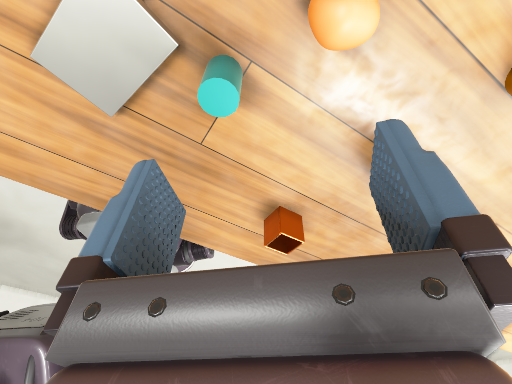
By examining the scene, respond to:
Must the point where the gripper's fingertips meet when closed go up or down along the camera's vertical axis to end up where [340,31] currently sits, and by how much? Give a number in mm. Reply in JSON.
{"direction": "up", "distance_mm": 131}

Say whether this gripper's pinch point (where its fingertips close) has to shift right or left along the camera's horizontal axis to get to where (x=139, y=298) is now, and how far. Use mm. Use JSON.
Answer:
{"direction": "left", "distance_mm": 34}

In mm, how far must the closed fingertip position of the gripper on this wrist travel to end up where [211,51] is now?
242

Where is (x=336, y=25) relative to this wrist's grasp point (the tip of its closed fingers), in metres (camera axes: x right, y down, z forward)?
(0.065, -0.135, 0.109)

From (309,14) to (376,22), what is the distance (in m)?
0.060

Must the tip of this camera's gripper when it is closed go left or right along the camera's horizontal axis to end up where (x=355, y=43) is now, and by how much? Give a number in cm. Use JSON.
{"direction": "right", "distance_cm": 8.7}

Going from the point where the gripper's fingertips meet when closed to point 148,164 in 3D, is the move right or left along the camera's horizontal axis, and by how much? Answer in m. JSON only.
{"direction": "left", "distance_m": 0.052}

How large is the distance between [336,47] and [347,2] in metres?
0.038

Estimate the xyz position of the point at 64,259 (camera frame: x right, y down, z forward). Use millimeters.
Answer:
(-1542, 543, 2243)

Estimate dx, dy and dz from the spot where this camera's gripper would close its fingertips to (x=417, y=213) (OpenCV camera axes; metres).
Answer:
(0.042, 0.015, -0.051)

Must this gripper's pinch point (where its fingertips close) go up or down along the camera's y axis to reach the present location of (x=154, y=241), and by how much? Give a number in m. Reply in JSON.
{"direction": "down", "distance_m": 0.029}

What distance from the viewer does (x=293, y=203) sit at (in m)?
0.495

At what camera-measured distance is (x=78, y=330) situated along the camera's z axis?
0.067m

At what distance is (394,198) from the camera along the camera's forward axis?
0.100 meters

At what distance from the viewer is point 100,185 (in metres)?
0.473

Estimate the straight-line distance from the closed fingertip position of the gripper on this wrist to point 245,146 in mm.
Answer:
283

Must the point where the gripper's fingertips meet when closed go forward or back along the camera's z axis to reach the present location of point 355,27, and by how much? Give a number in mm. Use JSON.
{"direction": "forward", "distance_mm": 111}

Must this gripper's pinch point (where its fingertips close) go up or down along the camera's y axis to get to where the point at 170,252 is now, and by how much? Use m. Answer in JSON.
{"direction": "down", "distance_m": 0.037}

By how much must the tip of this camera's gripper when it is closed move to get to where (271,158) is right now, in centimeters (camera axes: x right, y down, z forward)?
(1.9, -4.2, 29.2)
